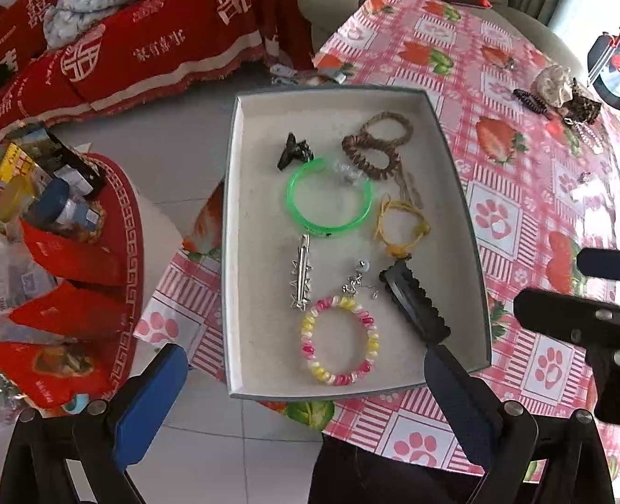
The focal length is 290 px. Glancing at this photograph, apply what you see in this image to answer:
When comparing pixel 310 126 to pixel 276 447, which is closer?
pixel 310 126

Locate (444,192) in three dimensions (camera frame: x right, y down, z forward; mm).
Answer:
(133, -59, 257)

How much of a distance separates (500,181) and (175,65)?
111.0 centimetres

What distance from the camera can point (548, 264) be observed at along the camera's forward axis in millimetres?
241

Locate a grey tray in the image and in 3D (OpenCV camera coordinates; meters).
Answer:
[237,243], at (-0.065, -0.008, 0.253)

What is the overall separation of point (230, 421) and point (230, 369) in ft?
2.17

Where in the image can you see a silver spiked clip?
(301, 279)

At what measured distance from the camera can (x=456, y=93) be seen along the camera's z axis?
1.034 feet

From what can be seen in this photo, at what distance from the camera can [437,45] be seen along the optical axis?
355mm

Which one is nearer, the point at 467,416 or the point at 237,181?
the point at 467,416

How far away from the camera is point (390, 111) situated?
293 mm

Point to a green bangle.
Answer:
(328, 199)

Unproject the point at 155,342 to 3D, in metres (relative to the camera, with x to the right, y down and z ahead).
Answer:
(-0.134, 0.078, 0.215)

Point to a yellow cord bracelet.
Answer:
[401, 225]

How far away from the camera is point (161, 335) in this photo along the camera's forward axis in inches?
8.61

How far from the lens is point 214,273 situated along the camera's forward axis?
25.0cm

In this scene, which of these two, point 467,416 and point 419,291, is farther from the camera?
point 419,291

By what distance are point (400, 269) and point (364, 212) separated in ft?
0.19

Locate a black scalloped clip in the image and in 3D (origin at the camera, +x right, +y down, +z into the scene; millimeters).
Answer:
(415, 306), at (89, 46, 229)

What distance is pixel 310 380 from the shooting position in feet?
0.71

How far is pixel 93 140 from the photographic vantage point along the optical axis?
1009 millimetres

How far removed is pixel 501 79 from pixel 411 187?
318mm
